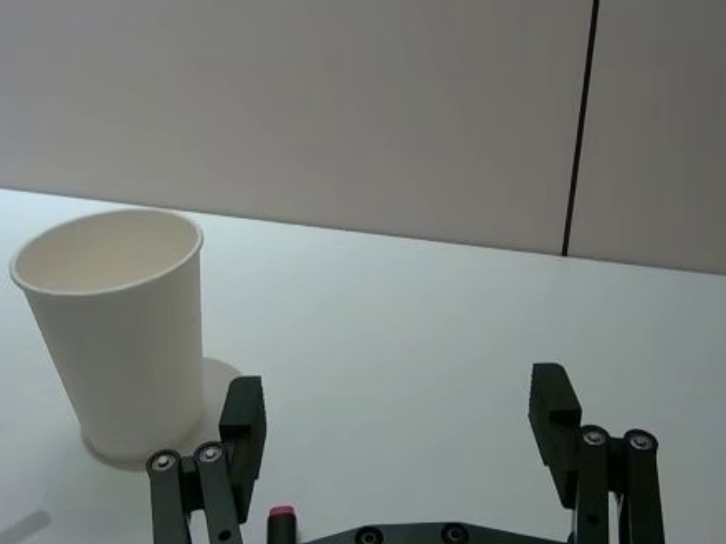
**Question:** With the gripper opened to 9 centimeters, will the white paper cup fit between the fingers? Format: JSON
**Answer:** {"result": true}

**Question:** Quick question, how long is the white paper cup? (in centimetres) Format: JSON
**Answer:** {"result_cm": 12.7}

